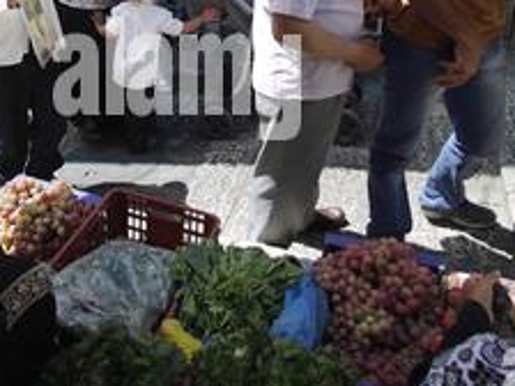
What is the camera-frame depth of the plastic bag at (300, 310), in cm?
253.1
